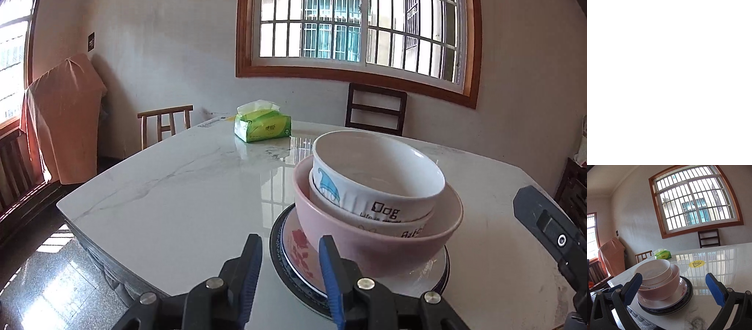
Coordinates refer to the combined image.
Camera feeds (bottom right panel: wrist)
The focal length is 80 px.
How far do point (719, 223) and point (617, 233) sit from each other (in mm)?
3001

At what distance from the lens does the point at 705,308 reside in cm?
14.6

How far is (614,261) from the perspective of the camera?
70.46 inches

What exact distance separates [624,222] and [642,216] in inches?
34.51

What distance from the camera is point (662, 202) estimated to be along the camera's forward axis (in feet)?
5.118

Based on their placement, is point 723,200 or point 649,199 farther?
point 649,199

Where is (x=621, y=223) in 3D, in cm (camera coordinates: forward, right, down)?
(212.0, -159.3, -79.2)

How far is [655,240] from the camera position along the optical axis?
1647 mm

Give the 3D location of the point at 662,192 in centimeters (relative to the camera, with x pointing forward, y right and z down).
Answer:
(144.1, -16.7, -125.2)

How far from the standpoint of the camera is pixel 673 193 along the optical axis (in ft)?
4.631

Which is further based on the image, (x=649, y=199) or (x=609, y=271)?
(x=609, y=271)

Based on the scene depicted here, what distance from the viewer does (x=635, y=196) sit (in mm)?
1602

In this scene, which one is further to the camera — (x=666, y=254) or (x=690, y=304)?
(x=666, y=254)

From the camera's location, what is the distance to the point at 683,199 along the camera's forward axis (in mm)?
1364

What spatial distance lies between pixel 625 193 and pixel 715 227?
269.1 cm

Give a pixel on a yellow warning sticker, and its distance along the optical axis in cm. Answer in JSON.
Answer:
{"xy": [696, 264], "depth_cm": 43.3}

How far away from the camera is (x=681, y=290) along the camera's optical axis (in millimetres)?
212
